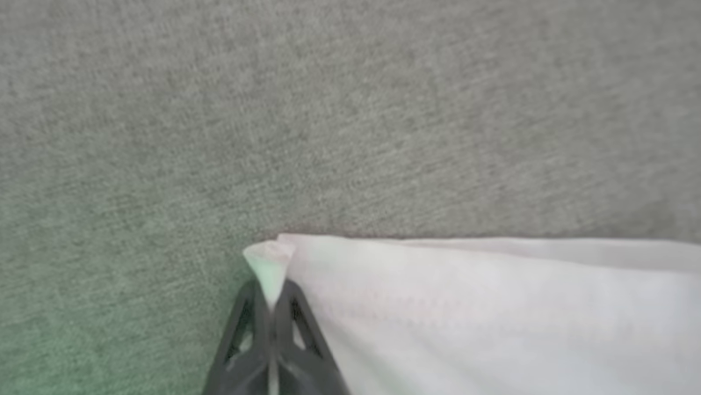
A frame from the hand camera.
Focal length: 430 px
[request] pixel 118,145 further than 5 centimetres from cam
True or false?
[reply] True
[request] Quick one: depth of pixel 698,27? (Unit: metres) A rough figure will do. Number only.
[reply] 0.15
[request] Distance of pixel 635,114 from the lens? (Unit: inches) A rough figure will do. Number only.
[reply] 5
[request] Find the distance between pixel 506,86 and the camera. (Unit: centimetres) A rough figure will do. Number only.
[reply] 13
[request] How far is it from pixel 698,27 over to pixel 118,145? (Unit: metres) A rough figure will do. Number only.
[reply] 0.17
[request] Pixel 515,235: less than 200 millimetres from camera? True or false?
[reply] True
